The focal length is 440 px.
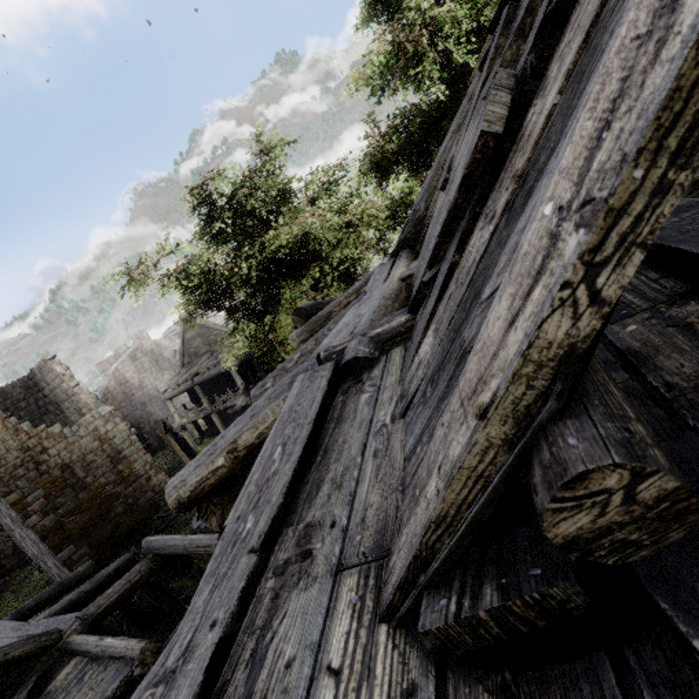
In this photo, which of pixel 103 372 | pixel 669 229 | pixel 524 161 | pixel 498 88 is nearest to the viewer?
pixel 524 161

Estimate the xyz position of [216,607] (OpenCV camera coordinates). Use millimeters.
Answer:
(-517, 1009, 1652)

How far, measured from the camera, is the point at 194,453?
33.7 m

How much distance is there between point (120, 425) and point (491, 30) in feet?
77.5

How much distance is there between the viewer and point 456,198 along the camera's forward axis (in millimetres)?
2369

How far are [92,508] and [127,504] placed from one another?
61.7 inches

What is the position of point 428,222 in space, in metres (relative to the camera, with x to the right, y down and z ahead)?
(1.07, -1.68, 6.03)

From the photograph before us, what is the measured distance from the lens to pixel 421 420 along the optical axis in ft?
6.16

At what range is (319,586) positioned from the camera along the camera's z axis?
1.53m

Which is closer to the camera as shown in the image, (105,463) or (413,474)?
(413,474)

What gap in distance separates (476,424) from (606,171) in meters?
0.52

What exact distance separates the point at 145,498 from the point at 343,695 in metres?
25.2

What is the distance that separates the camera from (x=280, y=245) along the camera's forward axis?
13.9 metres

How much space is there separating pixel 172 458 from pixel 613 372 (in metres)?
40.1

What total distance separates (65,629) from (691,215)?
10.8 m

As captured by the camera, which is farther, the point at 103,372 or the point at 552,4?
the point at 103,372

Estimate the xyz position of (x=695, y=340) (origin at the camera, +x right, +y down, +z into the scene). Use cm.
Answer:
(128, -3, 161)

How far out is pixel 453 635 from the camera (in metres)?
0.99

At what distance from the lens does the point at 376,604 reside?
1324 mm

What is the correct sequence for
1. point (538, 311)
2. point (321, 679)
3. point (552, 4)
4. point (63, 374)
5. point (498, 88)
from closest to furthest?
point (538, 311) → point (321, 679) → point (552, 4) → point (498, 88) → point (63, 374)

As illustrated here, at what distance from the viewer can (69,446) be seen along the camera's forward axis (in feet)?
69.6

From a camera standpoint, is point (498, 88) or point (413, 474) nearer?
point (413, 474)

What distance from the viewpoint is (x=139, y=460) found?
23270 mm
